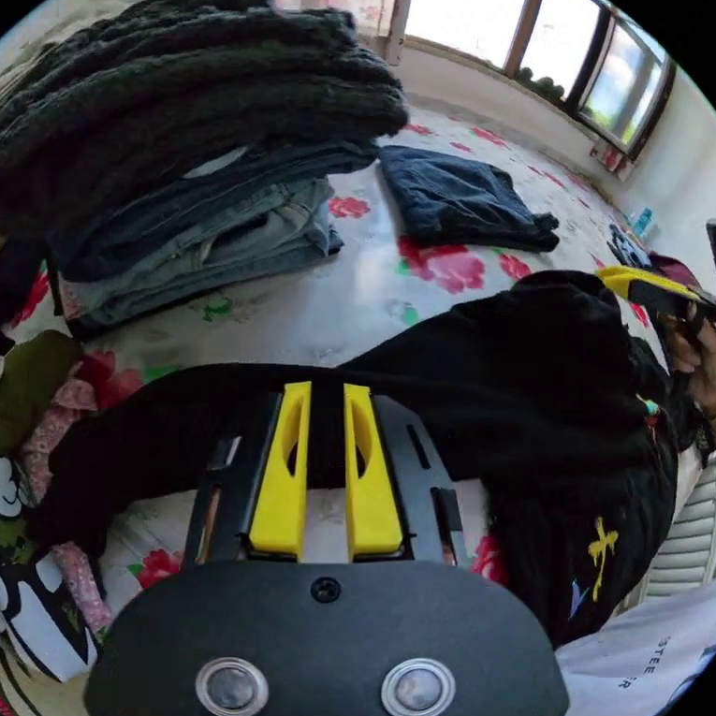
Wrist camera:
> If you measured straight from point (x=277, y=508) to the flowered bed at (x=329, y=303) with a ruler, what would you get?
27.7cm
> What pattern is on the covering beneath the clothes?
It has red and pink flowers with green leaves on a white background.
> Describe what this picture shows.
A gripper with yellow-lined jaws is over a black garment spread on a flat covered surface, with folded clothes stacked nearby and windows behind.
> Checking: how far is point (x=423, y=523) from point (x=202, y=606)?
5.9cm
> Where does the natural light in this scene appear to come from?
Daylight comes in through the windows at the top of the picture.
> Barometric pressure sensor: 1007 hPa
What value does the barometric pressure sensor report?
1007 hPa
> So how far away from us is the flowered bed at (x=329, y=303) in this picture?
31.8cm
